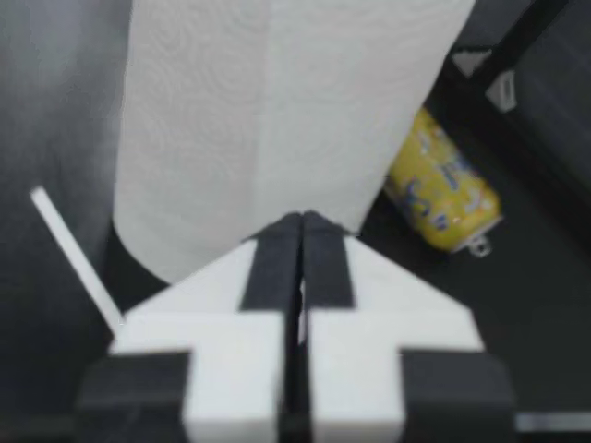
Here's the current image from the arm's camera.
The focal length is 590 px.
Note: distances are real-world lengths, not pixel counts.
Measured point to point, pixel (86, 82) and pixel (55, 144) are 6.8 cm apart.
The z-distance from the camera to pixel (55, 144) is 43.4 cm.
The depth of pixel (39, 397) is 33.8 cm.
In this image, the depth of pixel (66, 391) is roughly 34.4 cm.
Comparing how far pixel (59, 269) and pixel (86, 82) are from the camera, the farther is pixel (86, 82).
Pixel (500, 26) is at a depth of 68.1 cm.
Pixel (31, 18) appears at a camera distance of 49.1 cm.
